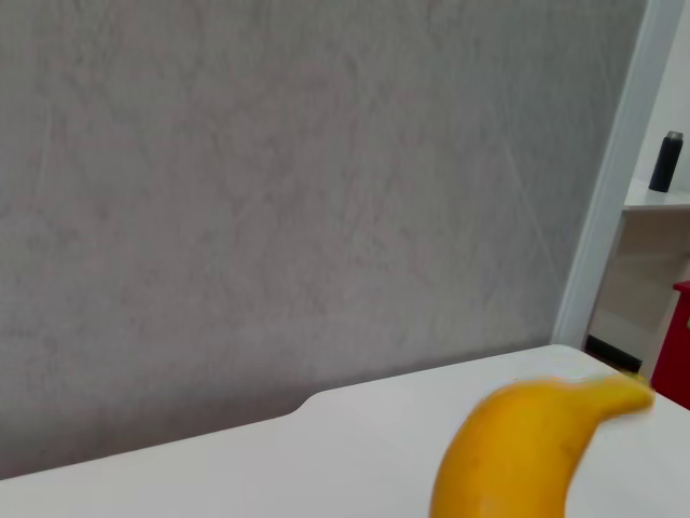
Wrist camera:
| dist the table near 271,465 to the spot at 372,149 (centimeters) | 27.3 |
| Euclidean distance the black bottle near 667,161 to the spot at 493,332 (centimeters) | 98.0 |
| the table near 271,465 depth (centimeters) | 51.2 |
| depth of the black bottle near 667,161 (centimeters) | 149.2 |
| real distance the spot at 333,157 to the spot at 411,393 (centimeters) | 25.0 |
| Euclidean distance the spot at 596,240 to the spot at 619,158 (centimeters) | 9.6 |
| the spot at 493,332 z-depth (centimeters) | 75.3 |
